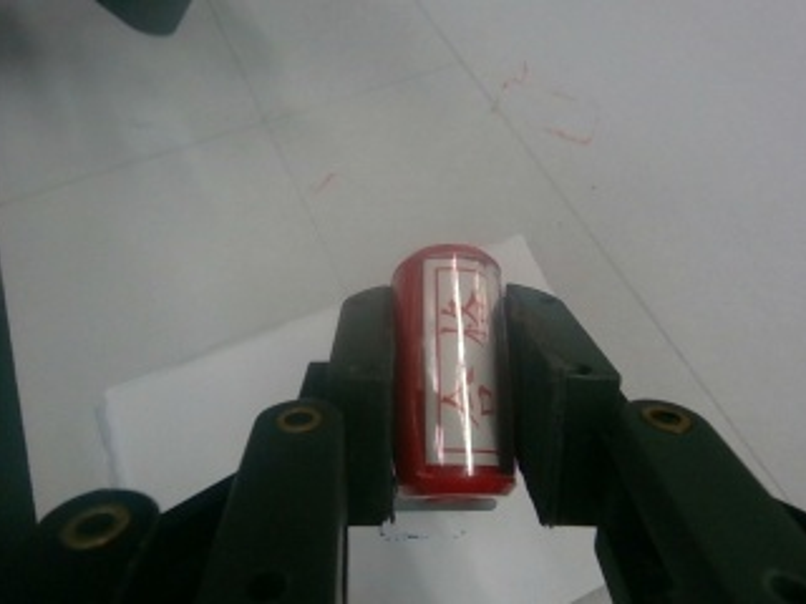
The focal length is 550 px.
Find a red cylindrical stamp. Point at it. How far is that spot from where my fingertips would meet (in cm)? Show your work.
Where the fingertips would meet: pixel (442, 343), depth ≈ 11.2 cm
Red cylindrical stamp: pixel (454, 461), depth ≈ 8.7 cm
Forward = object depth − fingertip depth = 8.7 − 11.2 = -2.5 cm
Right of the fingertips ≈ 0.0 cm
Down from the fingertips ≈ 1.7 cm
Total distance = √(forward² + right² + down²) = √((-2.5)² + 0.0² + 1.7²) = 3.0 cm
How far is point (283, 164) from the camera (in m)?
0.214
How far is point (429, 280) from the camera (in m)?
0.101
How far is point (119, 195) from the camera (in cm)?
20.5
